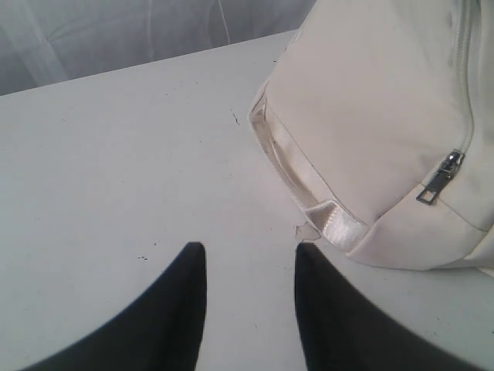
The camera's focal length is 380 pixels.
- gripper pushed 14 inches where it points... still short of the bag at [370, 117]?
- No.
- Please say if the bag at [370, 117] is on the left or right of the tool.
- Right.
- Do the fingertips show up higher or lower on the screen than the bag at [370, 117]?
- Lower.
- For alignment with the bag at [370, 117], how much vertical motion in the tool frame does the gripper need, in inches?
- Up: 0.3 inches.
